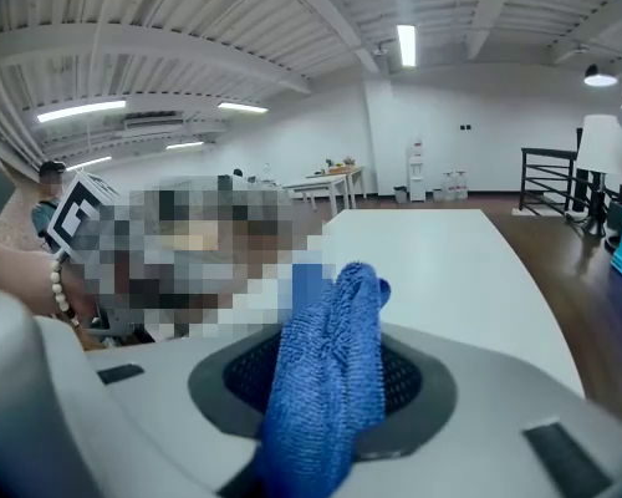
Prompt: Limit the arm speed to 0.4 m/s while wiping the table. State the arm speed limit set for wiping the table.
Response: The arm speed limit is 0.4 m/s.

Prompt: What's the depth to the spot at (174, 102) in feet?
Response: approximately 8.1 feet

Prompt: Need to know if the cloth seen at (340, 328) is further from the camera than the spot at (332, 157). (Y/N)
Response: N

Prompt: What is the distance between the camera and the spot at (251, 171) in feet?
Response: approximately 16.4 feet

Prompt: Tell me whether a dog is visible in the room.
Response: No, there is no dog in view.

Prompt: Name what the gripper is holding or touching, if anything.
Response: A blue cloth.

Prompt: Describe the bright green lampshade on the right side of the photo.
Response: The lampshade is white, not green.

